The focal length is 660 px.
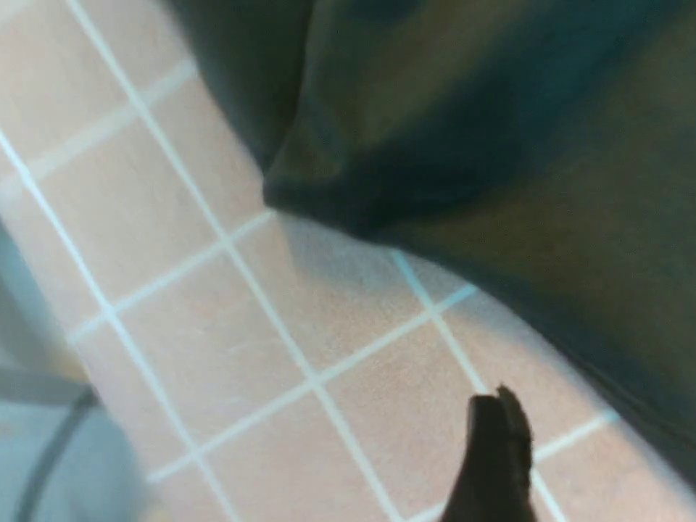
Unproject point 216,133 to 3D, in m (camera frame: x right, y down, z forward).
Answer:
(-0.040, -0.039, 0.207)

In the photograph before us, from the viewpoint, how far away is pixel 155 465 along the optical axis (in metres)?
0.214

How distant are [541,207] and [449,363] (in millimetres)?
53

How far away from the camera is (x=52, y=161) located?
0.218 meters

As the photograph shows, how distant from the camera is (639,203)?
0.584ft

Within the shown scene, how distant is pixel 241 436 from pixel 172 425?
0.023 metres

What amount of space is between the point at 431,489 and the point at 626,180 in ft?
0.349

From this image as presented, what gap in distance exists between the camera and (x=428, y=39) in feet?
0.610

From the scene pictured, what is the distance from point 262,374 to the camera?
20.5 cm

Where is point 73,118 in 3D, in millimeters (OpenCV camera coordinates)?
(-85, -45, 216)

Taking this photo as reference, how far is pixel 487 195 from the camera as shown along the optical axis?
18.9 cm

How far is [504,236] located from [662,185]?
0.045 metres

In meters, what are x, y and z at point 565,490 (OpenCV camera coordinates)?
(0.063, 0.067, 0.187)

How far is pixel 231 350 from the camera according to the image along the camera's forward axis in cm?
20.7

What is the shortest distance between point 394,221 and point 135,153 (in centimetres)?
8.4

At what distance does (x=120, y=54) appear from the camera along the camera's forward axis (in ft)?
0.697

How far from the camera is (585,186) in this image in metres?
0.183

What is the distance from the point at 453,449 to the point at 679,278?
81mm
